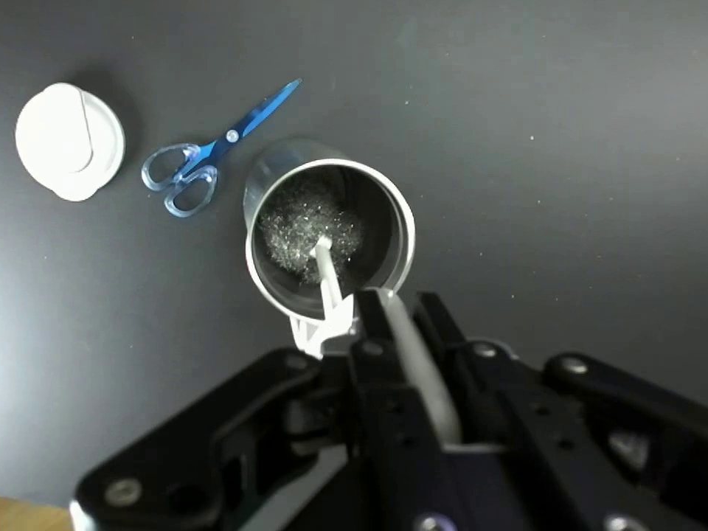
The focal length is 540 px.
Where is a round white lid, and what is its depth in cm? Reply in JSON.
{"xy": [71, 135], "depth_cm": 45.3}
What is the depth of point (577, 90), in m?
0.488
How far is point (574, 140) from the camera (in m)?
0.500
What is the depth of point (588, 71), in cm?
48.5
